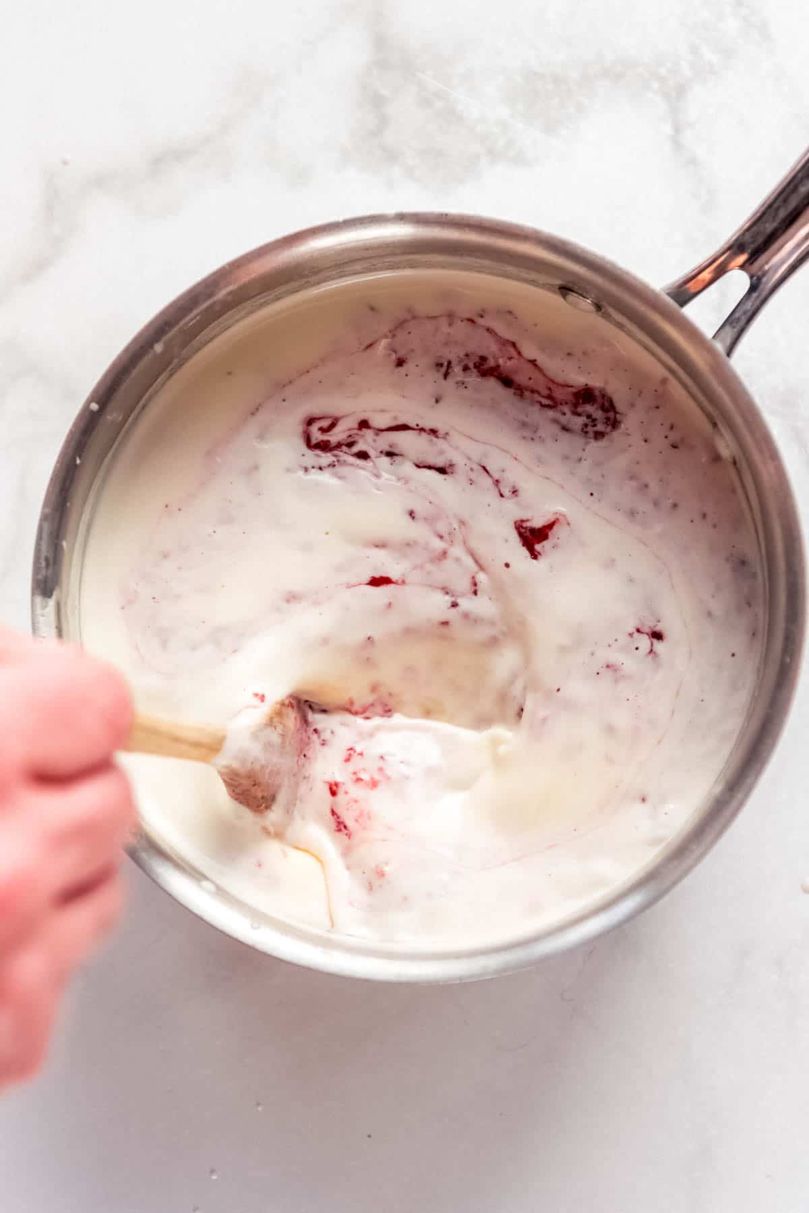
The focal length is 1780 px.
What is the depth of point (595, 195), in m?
0.545
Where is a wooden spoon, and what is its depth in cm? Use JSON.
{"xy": [234, 750], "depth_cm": 47.6}
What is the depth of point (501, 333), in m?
0.510
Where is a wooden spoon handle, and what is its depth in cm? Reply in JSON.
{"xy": [174, 739], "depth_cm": 46.4}
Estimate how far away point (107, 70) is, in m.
0.559
